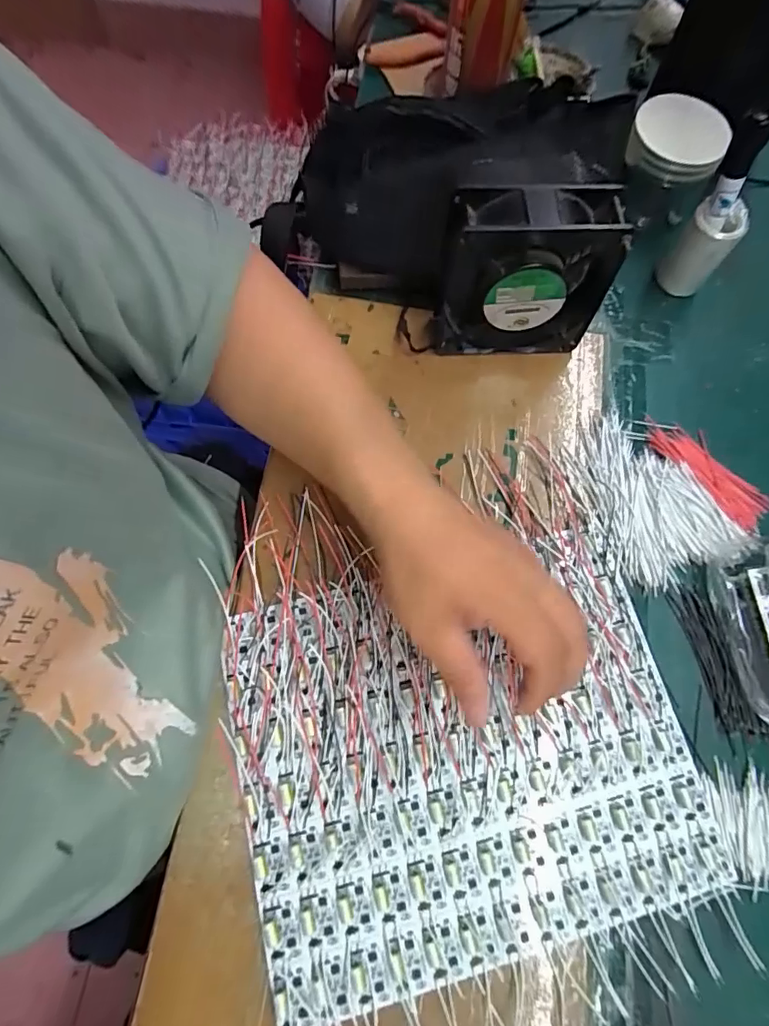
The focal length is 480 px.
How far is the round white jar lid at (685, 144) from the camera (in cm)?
41.5
